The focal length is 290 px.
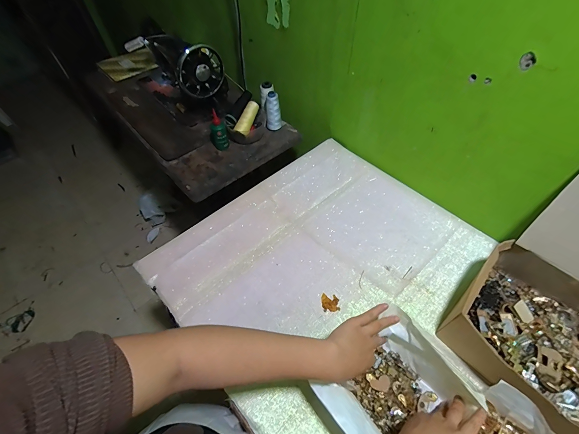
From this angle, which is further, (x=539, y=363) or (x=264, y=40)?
(x=264, y=40)

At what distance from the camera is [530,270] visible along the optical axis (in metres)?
0.542

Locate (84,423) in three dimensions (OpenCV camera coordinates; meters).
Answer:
(-0.148, 0.148, 0.207)

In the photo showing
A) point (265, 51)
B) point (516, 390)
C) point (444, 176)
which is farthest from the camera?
point (265, 51)

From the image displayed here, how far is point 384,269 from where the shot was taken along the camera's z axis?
0.599 m

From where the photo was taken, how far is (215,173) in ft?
2.568

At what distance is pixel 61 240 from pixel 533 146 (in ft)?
6.200

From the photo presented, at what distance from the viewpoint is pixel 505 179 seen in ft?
1.763

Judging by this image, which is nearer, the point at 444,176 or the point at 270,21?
the point at 444,176

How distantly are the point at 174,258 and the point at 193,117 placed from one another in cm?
47.8

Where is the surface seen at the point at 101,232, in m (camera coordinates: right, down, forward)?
(-0.994, 0.082, 1.530)

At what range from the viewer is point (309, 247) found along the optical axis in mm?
639

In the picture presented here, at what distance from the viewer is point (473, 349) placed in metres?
0.426

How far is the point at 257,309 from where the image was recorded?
1.839ft

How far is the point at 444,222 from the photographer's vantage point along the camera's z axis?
0.659 meters

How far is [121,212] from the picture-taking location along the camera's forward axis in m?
1.618

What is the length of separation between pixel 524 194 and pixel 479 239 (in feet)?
0.446

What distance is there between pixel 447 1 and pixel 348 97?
281 mm

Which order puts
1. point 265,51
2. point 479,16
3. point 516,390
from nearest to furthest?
1. point 516,390
2. point 479,16
3. point 265,51

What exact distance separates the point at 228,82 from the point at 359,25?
1.454 feet

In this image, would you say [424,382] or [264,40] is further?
[264,40]

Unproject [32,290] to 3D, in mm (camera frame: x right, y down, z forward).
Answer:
(-1228, 351, 1382)

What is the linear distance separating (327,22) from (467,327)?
66.1 centimetres
